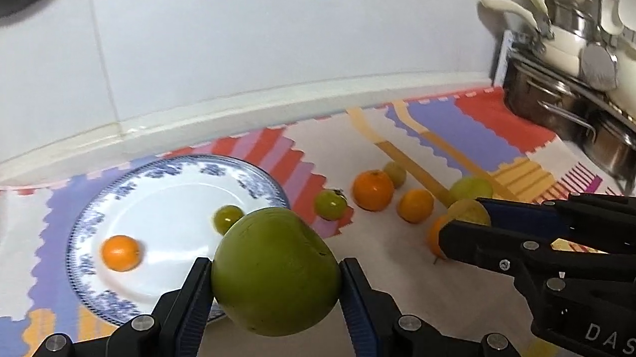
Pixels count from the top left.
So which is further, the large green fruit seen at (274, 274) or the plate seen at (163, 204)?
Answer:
The plate.
